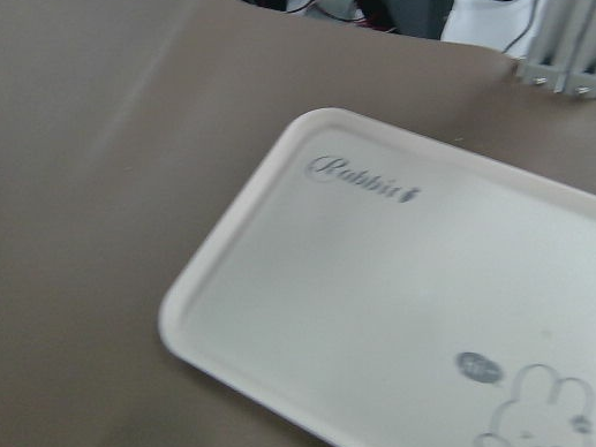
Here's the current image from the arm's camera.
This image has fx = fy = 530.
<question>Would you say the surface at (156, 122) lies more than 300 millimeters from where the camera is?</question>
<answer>Yes</answer>
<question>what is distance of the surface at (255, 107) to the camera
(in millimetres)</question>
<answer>Around 459 millimeters</answer>
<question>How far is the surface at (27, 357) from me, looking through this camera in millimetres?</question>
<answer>Around 378 millimeters</answer>
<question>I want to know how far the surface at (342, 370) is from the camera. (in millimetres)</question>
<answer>Around 339 millimeters</answer>
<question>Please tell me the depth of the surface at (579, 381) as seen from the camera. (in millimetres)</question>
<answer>Around 313 millimeters</answer>
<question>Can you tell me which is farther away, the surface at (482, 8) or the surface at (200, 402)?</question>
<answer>The surface at (482, 8)</answer>
